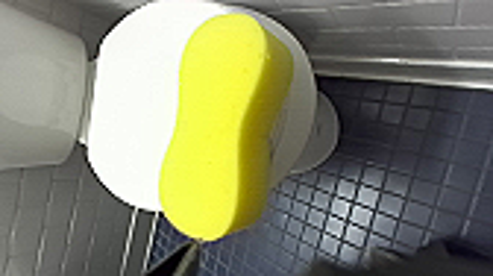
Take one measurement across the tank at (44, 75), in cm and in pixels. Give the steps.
True size ≈ 28.5 cm
Opposite edges: (44, 24), (44, 162)
Apparent size = 162 - 24 = 138 px
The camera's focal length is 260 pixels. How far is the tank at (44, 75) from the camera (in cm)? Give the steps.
Distance = focal length · true size / apparent size = 260 · 28.5 / 138 = 53.7 cm
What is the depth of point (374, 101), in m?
0.64
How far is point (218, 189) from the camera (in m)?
0.26
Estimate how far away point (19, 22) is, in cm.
47.8
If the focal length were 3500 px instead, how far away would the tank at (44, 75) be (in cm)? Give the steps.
Distance = focal length · true size / apparent size = 3500 · 28.5 / 138 = 722.8 cm
